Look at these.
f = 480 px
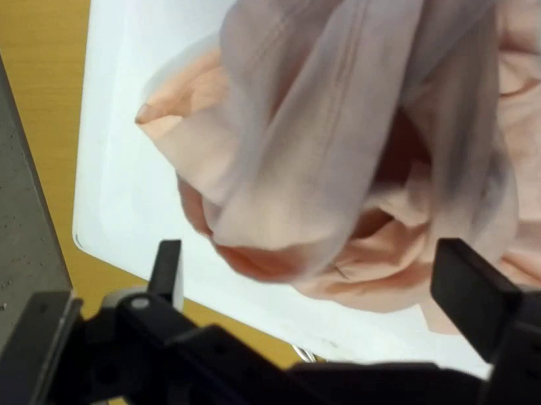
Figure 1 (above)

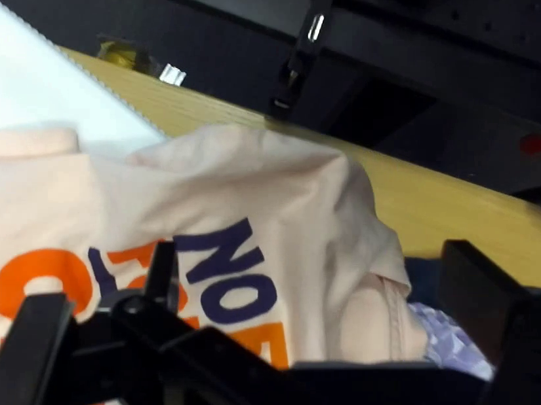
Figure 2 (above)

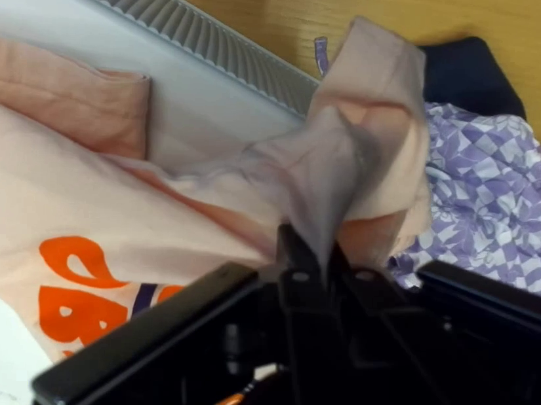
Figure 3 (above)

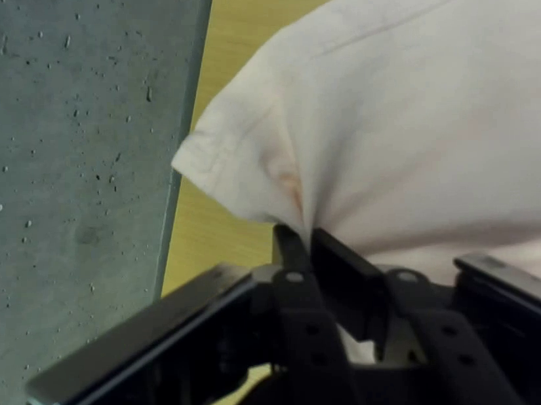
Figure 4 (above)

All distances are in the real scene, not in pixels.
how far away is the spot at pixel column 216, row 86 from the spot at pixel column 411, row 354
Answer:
A straight line from the spot at pixel column 411, row 354 to the spot at pixel column 216, row 86 would be 31.9 cm long.
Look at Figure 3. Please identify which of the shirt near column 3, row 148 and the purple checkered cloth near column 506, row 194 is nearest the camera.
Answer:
The shirt near column 3, row 148 and the purple checkered cloth near column 506, row 194 differ in depth, and the closer of them is the shirt.
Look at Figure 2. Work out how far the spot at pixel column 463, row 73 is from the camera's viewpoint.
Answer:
The spot at pixel column 463, row 73 is at a depth of 37.6 cm.
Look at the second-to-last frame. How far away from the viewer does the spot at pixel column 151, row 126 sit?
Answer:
The camera sees the spot at pixel column 151, row 126 at a depth of 23.7 cm.
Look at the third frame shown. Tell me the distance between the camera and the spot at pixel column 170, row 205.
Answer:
The image puts the spot at pixel column 170, row 205 at a depth of 16.5 cm.
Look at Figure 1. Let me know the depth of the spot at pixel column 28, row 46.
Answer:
The image puts the spot at pixel column 28, row 46 at a depth of 46.8 cm.
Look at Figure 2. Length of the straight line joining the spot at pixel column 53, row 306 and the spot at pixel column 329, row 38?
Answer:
A straight line from the spot at pixel column 53, row 306 to the spot at pixel column 329, row 38 would be 31.6 cm long.
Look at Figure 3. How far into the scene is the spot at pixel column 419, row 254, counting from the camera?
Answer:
The distance between the lens and the spot at pixel column 419, row 254 is 35.2 cm.
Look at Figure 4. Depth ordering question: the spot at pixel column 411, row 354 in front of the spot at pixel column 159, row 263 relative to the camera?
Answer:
yes
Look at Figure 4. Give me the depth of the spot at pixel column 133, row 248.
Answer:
The distance from the camera to the spot at pixel column 133, row 248 is 37.3 cm.
